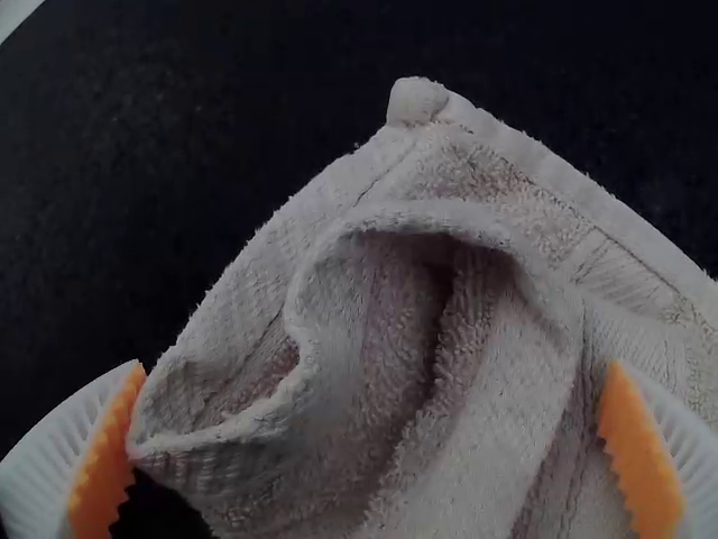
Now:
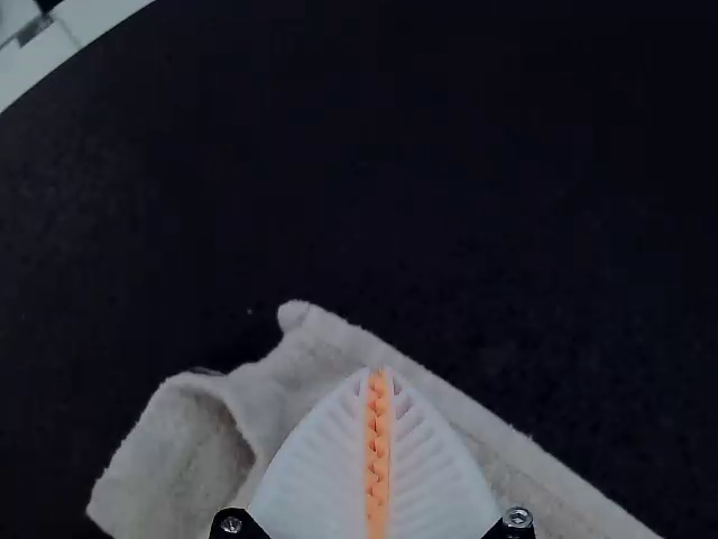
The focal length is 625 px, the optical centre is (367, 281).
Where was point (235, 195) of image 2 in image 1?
[336, 24]
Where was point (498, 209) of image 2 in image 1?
[646, 34]
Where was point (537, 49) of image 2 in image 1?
out of view
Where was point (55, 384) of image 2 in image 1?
[113, 255]
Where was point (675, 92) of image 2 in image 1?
out of view
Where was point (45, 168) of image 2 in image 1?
[106, 32]
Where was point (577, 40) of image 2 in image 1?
out of view
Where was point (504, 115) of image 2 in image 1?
out of view
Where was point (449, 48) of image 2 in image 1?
out of view
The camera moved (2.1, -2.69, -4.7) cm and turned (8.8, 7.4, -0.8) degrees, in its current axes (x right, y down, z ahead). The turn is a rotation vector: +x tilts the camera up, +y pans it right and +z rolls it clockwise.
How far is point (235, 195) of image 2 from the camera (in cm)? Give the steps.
In image 1: (336, 24)
Lens distortion: too large to triangulate
Depth by eye ≈ 28.6 cm
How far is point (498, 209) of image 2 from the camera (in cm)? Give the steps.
In image 1: (646, 34)
Lens distortion: too large to triangulate
Depth by eye ≈ 25.2 cm
